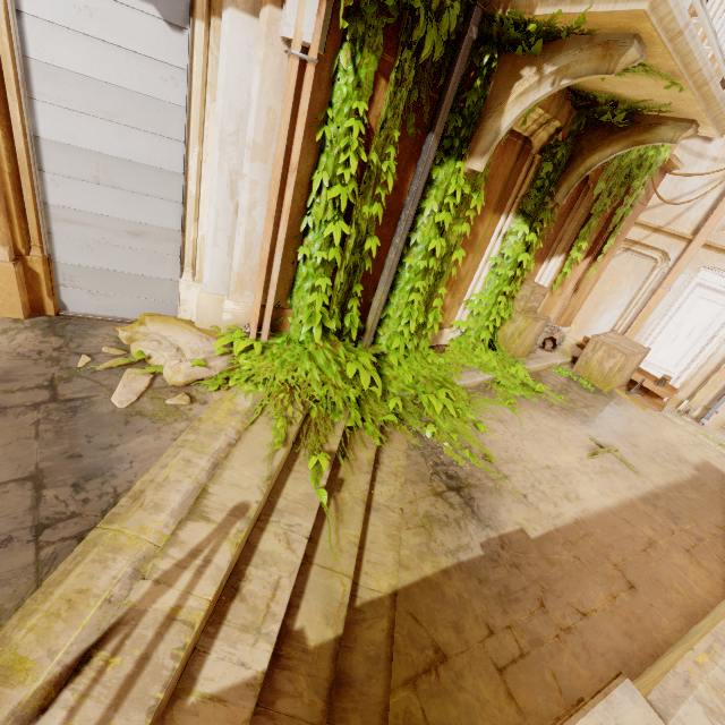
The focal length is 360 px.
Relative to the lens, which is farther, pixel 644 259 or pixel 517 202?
pixel 644 259

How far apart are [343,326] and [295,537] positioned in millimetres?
2887

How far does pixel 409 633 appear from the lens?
2.73 metres

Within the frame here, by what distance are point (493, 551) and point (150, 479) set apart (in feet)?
10.3

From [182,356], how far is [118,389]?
25.3 inches

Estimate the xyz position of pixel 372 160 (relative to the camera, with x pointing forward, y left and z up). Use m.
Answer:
(3.75, -0.10, 2.09)

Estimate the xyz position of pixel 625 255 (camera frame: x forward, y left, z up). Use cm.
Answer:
(1152, -837, 340)

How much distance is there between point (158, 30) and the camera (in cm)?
296

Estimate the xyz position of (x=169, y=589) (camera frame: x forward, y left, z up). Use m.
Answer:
(2.03, 1.08, -1.27)

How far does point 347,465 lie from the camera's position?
373cm

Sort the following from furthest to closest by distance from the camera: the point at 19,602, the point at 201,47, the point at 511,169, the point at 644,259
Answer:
the point at 644,259 > the point at 511,169 > the point at 201,47 > the point at 19,602

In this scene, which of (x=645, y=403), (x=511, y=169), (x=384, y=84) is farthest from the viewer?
(x=645, y=403)

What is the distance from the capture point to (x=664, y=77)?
12.1ft

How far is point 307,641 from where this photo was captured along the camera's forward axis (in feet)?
7.68

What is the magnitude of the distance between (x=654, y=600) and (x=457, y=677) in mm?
2479

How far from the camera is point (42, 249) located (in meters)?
3.55

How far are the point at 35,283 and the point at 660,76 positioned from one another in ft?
21.9

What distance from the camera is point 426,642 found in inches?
107

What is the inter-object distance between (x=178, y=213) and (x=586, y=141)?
19.2 ft

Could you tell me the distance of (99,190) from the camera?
3.44 meters

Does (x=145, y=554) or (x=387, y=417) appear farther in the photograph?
(x=387, y=417)

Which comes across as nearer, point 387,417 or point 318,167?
point 318,167

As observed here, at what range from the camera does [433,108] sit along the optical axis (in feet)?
14.2
